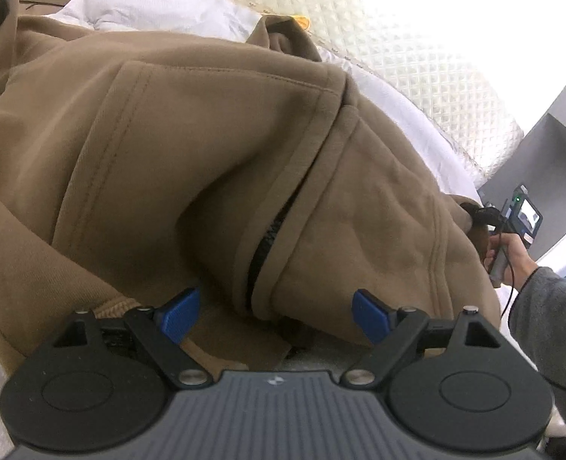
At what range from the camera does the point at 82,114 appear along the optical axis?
0.378 feet

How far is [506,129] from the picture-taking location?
118.8 cm

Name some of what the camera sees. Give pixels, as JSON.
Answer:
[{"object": "grey sleeve", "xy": [542, 311]}, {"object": "small lit screen", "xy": [529, 213]}, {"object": "hoodie", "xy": [187, 149]}]

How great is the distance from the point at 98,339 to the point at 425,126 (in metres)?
1.054

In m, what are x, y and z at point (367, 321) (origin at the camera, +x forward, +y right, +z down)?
(0.121, 0.038, 0.041)

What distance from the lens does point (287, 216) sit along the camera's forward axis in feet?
0.525

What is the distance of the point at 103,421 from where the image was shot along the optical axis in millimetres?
40

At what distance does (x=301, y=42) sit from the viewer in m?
0.502

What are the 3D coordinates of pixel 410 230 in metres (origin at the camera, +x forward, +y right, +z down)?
(0.169, 0.080, 0.001)

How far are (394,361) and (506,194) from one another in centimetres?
206.1

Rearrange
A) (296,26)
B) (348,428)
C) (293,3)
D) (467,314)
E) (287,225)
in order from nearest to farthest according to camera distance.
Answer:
(348,428), (467,314), (287,225), (296,26), (293,3)

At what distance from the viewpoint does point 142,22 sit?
523 millimetres

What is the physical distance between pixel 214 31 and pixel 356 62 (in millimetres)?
648

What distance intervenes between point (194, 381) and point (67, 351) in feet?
0.134

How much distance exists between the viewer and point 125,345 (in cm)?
8.2

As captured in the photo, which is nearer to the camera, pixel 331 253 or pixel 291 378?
pixel 291 378

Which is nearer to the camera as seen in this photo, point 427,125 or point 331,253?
point 331,253

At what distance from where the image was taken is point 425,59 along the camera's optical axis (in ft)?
3.232
